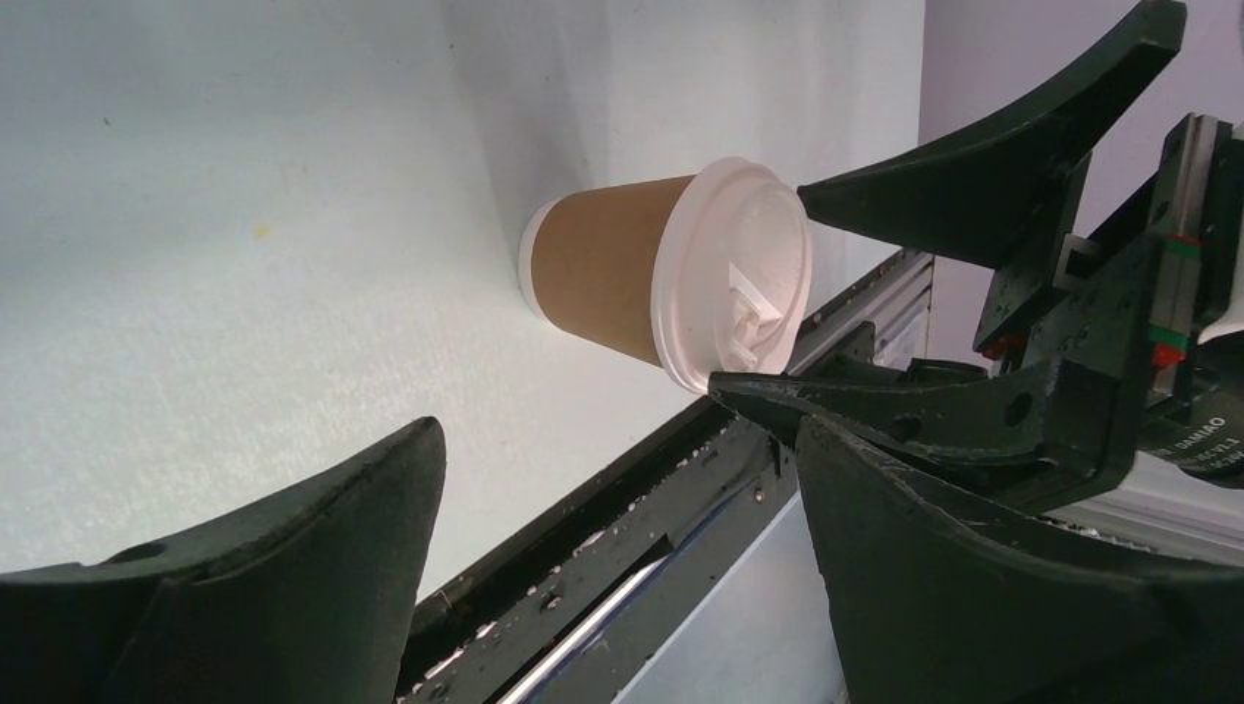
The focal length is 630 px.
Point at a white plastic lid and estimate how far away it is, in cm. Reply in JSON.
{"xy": [732, 275], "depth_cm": 22.3}
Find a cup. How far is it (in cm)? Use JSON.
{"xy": [662, 263], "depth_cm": 20.9}
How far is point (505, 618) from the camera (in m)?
0.312
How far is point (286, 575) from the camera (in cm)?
8.0
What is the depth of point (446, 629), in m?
0.293
